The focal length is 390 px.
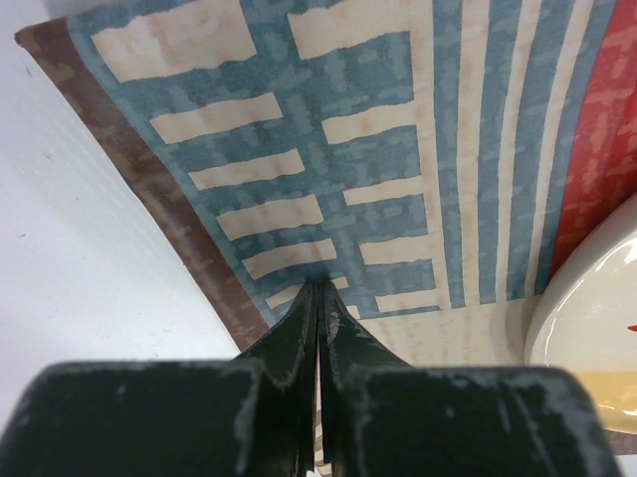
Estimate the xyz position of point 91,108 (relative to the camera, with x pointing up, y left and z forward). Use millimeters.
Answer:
(32, 58, 95)

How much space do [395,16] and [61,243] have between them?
0.417ft

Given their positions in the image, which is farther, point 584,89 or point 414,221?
point 414,221

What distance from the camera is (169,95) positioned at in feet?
0.303

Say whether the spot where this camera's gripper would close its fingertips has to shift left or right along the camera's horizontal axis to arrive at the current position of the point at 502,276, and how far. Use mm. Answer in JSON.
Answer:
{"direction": "right", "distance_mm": 69}

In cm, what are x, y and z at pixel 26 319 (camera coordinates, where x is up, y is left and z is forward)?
(-3.4, 12.5, 16.1)

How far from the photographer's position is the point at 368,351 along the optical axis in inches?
3.21

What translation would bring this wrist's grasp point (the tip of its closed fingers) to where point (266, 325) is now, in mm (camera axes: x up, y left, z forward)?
(-17, 22, 12)

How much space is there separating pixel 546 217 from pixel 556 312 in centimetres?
4.0

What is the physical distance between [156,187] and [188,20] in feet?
0.158

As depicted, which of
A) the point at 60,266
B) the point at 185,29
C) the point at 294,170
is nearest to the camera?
the point at 185,29

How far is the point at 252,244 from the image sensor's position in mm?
131

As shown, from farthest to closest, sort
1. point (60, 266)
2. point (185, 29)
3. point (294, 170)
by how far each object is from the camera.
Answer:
point (60, 266) → point (294, 170) → point (185, 29)

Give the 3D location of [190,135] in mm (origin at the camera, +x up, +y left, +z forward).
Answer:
(27, 35, 101)

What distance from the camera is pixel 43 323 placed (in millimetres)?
163

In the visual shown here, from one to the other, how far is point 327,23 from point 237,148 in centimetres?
4.0

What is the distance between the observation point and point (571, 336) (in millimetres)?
157

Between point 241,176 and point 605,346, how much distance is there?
0.166 metres

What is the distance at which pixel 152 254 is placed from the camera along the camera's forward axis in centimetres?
13.6

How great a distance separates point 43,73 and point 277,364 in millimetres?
90

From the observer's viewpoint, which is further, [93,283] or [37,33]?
[93,283]

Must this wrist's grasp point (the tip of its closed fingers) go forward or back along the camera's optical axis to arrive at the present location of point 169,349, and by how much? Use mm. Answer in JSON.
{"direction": "forward", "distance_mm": 27}

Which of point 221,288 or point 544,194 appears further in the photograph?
point 221,288

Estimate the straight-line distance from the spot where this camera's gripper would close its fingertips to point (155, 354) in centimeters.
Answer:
8.9

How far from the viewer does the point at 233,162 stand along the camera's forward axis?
10.8 centimetres

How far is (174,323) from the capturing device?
163 millimetres

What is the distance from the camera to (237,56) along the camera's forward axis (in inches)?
3.36
